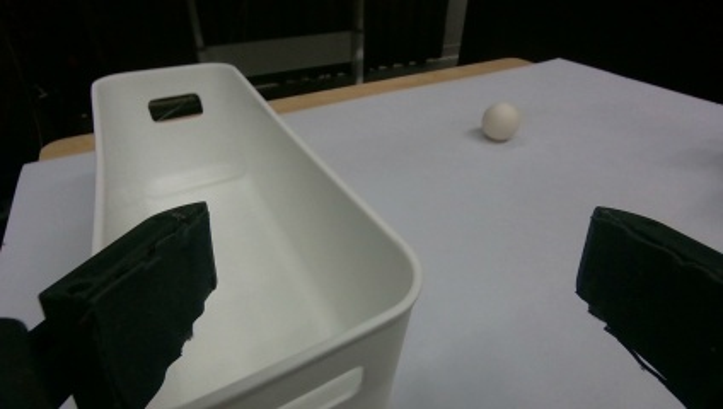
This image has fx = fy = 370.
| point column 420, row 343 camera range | 0.208 m |
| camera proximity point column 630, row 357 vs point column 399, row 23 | point column 630, row 357 |
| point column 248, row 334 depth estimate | 0.209 m |
